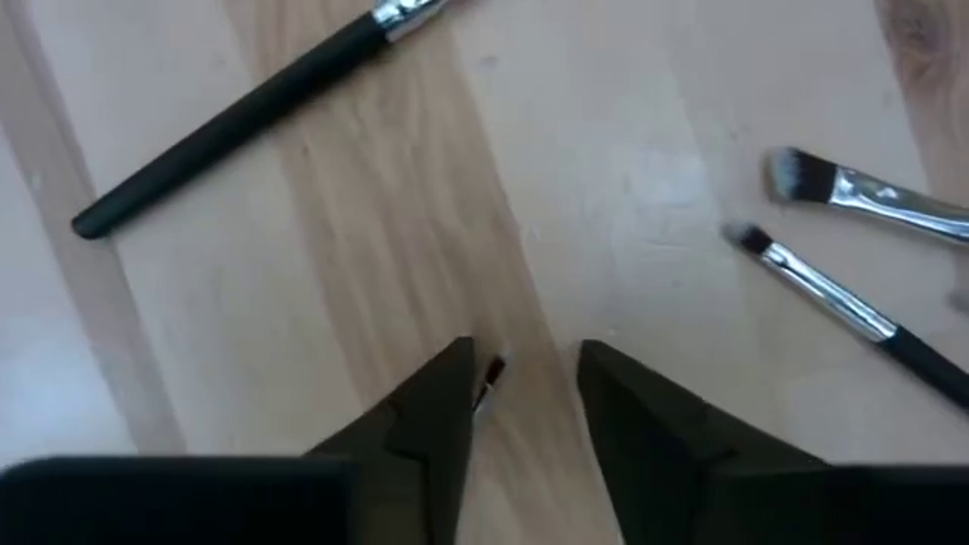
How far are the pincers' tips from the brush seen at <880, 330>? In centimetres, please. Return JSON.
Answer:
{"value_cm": 6.9}
